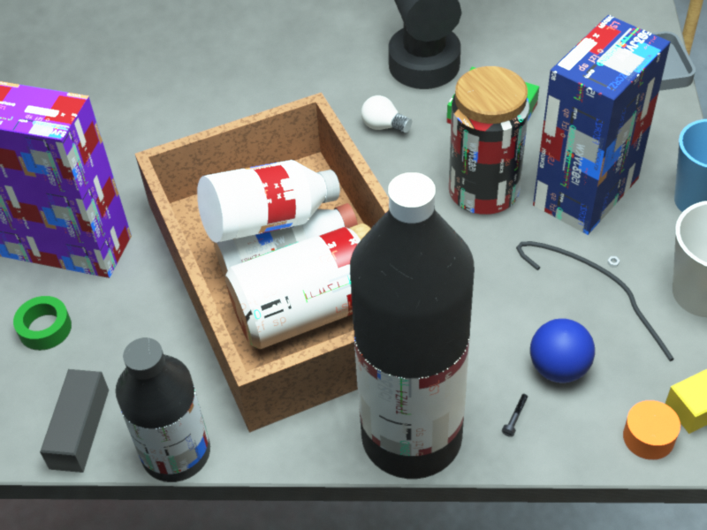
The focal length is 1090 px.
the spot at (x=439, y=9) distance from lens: 45in.
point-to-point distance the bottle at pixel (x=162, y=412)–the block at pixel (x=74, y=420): 5in.
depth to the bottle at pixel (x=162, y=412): 33in.
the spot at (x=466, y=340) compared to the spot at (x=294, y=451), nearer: The spot at (x=466, y=340).
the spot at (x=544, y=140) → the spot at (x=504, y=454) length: 12in.
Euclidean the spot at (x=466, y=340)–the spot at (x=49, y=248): 18in.
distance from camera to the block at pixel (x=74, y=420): 37in.
